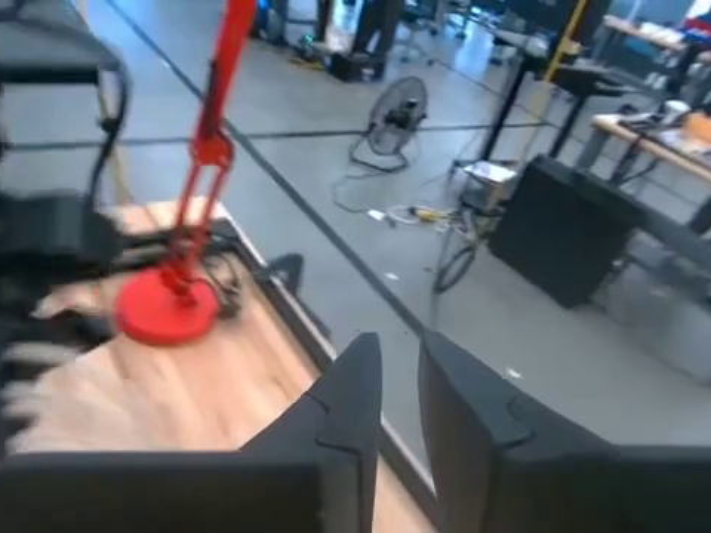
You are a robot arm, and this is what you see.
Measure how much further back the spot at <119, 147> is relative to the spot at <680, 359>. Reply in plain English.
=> The depth of the spot at <119, 147> exceeds that of the spot at <680, 359> by 1.4 ft.
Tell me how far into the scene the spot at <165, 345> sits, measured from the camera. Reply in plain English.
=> The camera is separated from the spot at <165, 345> by 2.2 ft.
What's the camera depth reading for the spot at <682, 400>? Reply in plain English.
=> Along the camera's viewing axis, the spot at <682, 400> is 7.1 ft out.
